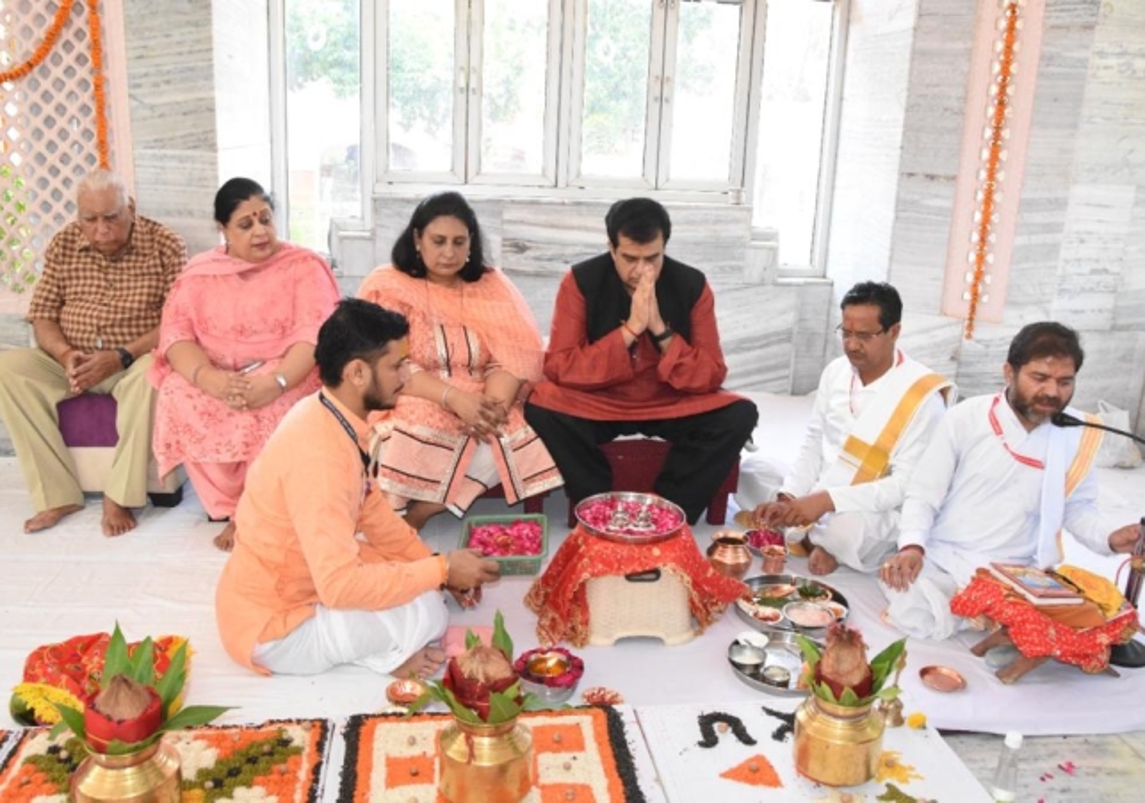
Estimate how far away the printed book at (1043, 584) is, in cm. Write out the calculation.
Edges: (989, 565), (1081, 603)
Actual size ~ 28.0 cm
Size in the image = sqrt((1081 - 989)**2 + (603 - 565)**2) = 100 px
Focal length ~ 1080 px
Distance = focal length * actual size / size in the image = 1080 * 28.0 / 100 = 302.4 cm
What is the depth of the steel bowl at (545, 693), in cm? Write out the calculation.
Edges: (519, 682), (576, 687)
Actual size ~ 15.3 cm
Size in the image = sqrt((576 - 519)**2 + (687 - 682)**2) = 57 px
Distance = focal length * actual size / size in the image = 1080 * 15.3 / 57 = 289.9 cm
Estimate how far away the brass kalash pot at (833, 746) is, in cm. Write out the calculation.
Edges: (836, 704), (837, 788)
Actual size ~ 16.6 cm
Size in the image = sqrt((837 - 836)**2 + (788 - 704)**2) = 84 px
Distance = focal length * actual size / size in the image = 1080 * 16.6 / 84 = 213.4 cm
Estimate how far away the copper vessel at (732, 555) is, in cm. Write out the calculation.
Edges: (729, 530), (729, 576)
Actual size ~ 16.0 cm
Size in the image = 576 - 530 = 46 px
Distance = focal length * actual size / size in the image = 1080 * 16.0 / 46 = 375.7 cm
